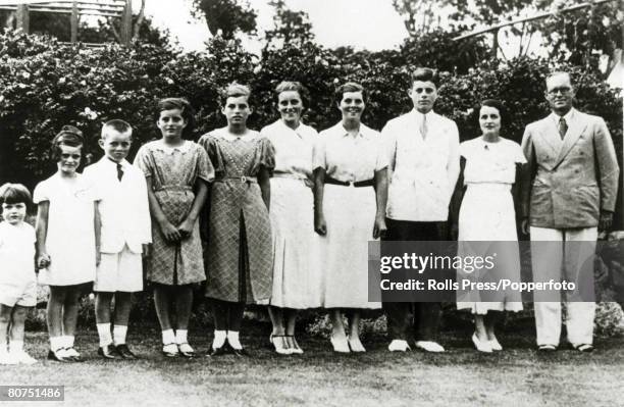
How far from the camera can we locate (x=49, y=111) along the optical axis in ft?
17.8

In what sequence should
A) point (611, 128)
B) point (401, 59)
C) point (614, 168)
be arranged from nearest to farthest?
point (614, 168), point (611, 128), point (401, 59)

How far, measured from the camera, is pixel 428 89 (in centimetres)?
468

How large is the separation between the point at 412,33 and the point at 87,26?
508 cm

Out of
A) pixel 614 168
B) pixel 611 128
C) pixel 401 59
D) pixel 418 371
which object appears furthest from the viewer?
pixel 401 59

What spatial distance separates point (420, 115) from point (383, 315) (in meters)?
1.56

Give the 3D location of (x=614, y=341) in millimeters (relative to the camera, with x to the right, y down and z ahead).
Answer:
(2028, 923, 4961)

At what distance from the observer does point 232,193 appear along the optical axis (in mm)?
4289

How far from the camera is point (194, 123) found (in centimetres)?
545

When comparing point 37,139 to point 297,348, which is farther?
point 37,139

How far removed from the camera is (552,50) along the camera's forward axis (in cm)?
927

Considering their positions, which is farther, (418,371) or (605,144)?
(605,144)

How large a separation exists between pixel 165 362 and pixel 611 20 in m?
6.95

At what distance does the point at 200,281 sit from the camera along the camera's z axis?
13.7 ft

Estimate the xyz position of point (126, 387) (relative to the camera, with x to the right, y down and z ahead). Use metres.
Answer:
(-0.85, 0.84, 3.39)

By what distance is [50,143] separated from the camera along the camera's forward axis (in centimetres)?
545

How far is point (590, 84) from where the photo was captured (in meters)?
7.26

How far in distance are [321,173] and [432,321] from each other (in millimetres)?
1157

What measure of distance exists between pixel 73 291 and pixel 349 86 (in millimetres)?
2002

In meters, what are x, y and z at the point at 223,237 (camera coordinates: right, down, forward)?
(-0.51, 0.19, 4.27)

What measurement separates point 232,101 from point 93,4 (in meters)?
3.42

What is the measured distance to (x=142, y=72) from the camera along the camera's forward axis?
559 cm
